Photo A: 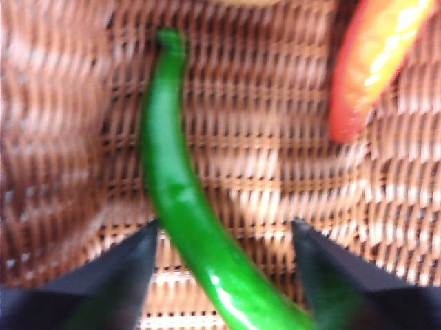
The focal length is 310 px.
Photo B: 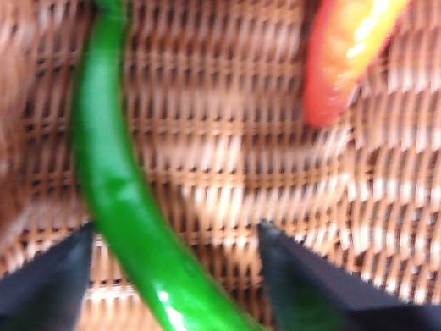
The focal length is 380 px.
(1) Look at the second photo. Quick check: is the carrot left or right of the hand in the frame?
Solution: right
